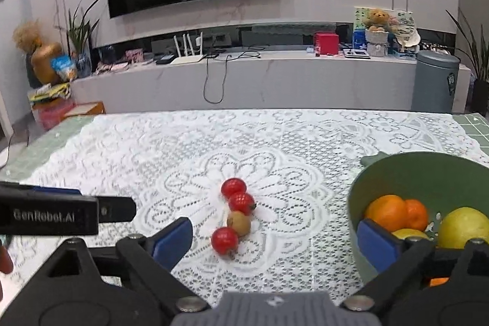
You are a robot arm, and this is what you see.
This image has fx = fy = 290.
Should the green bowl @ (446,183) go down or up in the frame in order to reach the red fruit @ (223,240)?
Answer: Down.
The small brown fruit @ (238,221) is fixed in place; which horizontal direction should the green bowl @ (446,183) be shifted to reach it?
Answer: Left.
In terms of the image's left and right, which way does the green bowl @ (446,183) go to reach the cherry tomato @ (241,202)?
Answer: Left.
